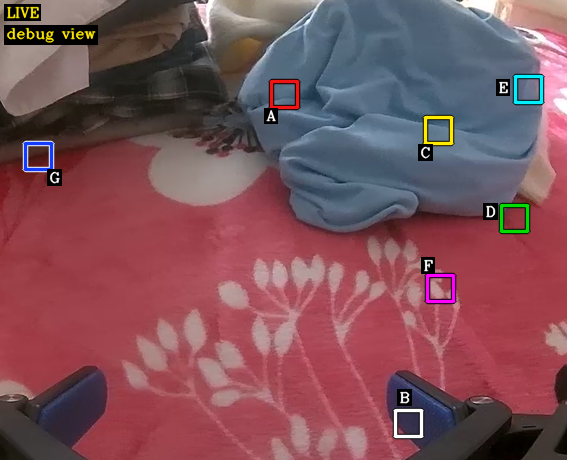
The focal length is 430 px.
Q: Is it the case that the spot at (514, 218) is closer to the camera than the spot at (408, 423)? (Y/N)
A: N.
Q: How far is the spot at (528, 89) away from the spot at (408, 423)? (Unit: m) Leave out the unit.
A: 0.329
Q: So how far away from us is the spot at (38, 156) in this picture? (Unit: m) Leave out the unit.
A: 0.349
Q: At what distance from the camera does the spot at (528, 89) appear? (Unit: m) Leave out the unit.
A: 0.327
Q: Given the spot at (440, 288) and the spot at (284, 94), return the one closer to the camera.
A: spot at (440, 288)
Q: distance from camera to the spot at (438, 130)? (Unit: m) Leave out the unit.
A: 0.305
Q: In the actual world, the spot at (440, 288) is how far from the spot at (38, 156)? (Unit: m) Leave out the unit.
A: 0.347
